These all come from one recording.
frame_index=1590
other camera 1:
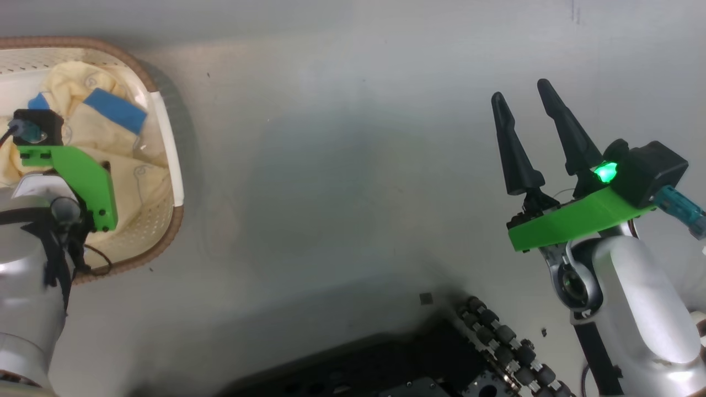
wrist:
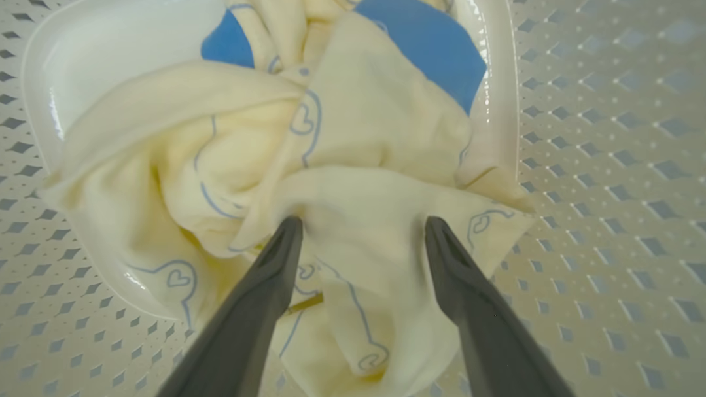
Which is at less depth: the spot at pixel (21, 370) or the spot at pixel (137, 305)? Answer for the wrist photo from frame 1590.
the spot at pixel (21, 370)
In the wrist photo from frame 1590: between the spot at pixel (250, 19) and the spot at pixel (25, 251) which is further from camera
the spot at pixel (25, 251)
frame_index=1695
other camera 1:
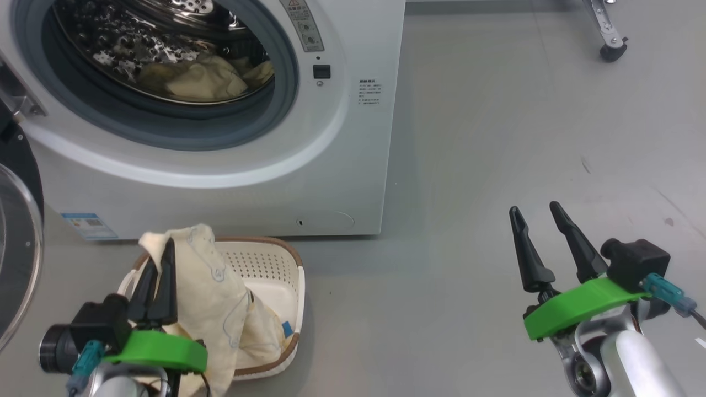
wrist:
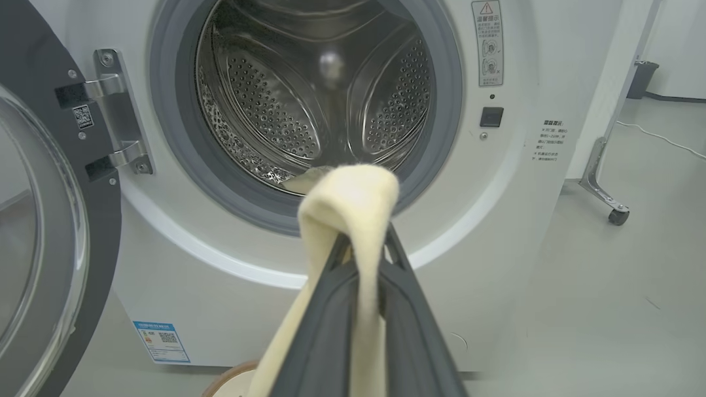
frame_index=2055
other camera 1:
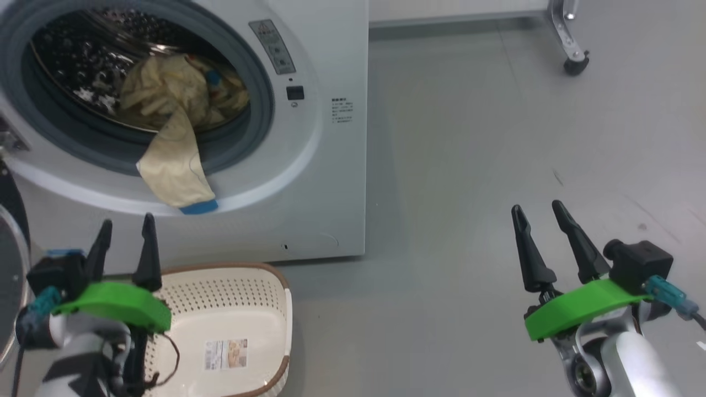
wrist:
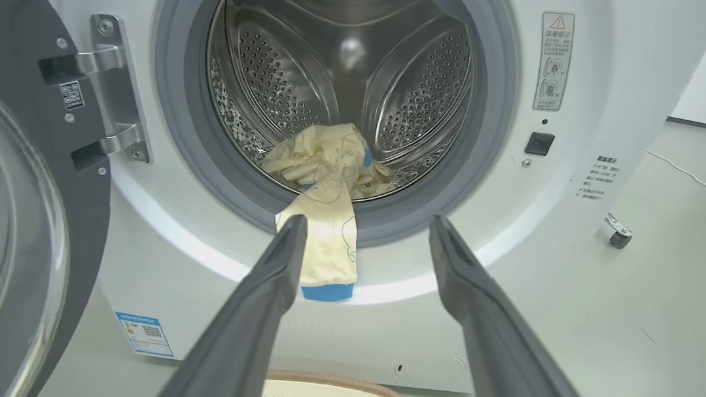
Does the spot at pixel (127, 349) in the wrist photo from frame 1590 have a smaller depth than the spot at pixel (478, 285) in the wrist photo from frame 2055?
no
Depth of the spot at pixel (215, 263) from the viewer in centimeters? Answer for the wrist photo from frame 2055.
about 41.5 centimeters
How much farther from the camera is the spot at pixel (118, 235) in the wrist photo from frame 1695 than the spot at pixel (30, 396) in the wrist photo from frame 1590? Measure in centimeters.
21.2 centimeters
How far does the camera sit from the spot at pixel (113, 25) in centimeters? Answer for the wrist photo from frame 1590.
about 17.6 centimeters
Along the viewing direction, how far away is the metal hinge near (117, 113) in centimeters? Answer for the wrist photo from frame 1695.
about 34.3 centimeters
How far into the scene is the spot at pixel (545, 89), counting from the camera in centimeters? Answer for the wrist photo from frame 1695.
about 30.7 centimeters
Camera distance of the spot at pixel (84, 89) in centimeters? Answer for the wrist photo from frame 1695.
about 30.0 centimeters
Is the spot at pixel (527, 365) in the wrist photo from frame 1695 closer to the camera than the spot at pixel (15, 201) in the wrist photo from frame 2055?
no
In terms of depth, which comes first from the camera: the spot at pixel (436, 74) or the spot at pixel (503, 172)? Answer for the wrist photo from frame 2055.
the spot at pixel (503, 172)
